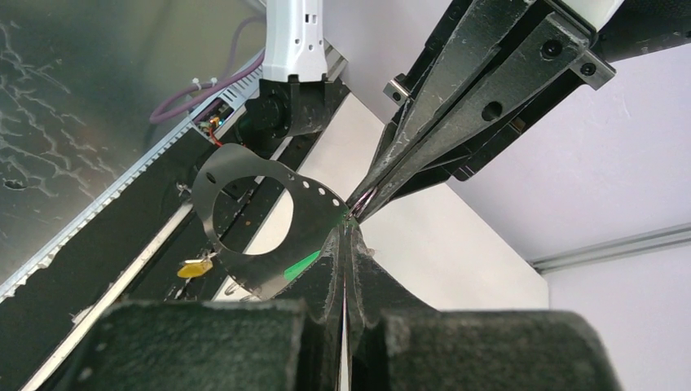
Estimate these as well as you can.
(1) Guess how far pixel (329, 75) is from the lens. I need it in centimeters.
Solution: 67.3 cm
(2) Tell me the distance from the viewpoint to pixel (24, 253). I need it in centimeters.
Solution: 31.7 cm
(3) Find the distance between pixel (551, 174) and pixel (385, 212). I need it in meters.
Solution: 0.396 m
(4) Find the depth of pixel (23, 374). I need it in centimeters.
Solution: 29.1 cm
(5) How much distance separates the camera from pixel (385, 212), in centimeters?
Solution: 63.2 cm
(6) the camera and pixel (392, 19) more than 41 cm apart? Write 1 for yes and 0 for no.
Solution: 1
